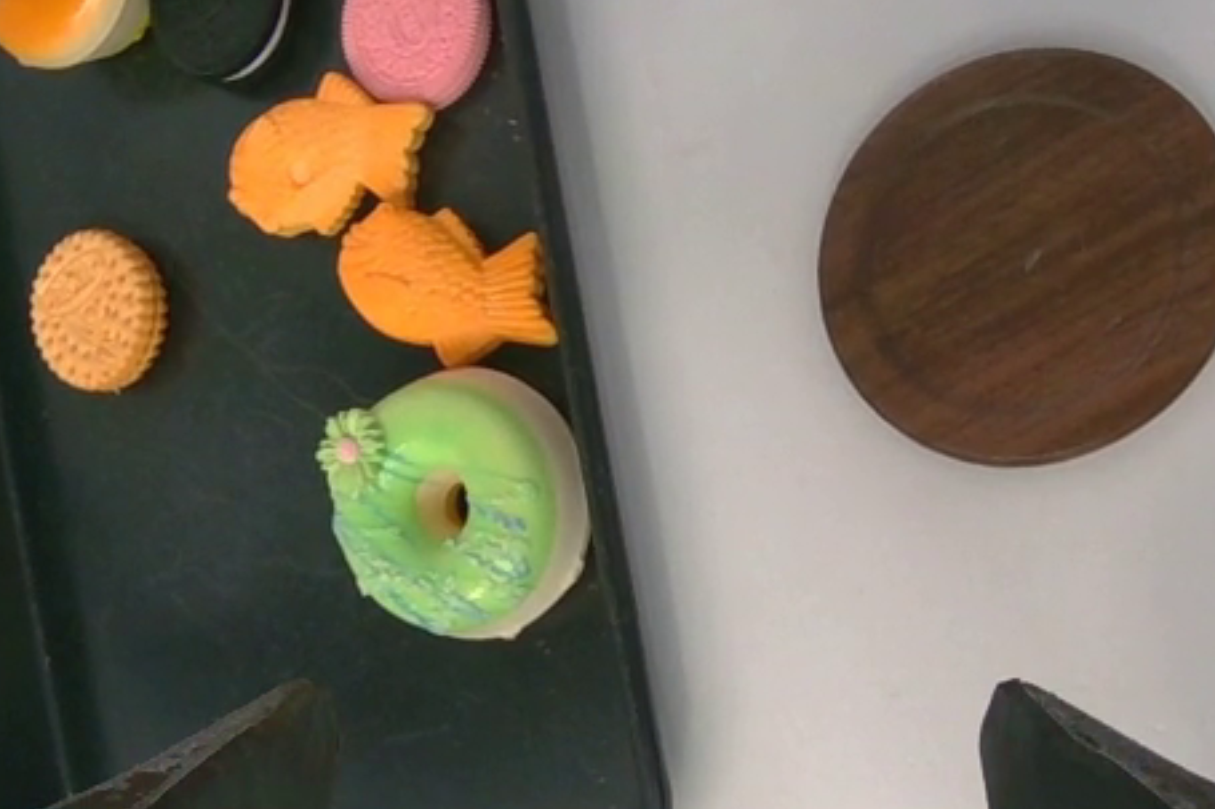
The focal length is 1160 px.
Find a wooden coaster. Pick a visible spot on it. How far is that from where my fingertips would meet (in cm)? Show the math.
Where the fingertips would meet: pixel (659, 703), depth ≈ 14.9 cm
Wooden coaster: pixel (1034, 252), depth ≈ 24.7 cm
Ahead = object depth − fingertip depth = 24.7 − 14.9 = 9.8 cm
Right of the fingertips ≈ 8.0 cm
Down from the fingertips ≈ -8.6 cm
Straight-line distance = √(ahead² + right² + down²) = √(9.8² + 8.0² + (-8.6)²) = 15.3 cm
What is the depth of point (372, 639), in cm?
32.9
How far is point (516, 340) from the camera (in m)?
0.294
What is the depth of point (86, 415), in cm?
36.4
